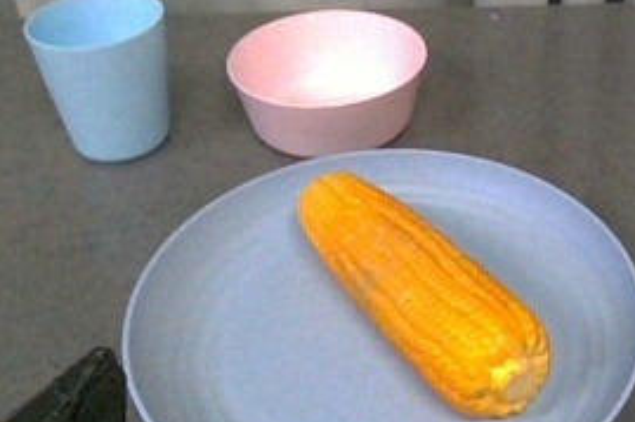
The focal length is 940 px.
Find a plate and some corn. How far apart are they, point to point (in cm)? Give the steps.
Plate: at (277, 394), depth ≈ 39.6 cm
Corn: at (444, 312), depth ≈ 37.8 cm
Difference in the image plane ≈ 8.0 cm
Depth difference = 39.6 - 37.8 = 1.8 cm
Distance = √(difference in the image plane² + depth difference²) = √(8.0² + 1.8²) = 8.2 cm
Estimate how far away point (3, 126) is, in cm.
59.5
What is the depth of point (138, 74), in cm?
52.6
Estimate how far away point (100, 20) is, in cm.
56.0
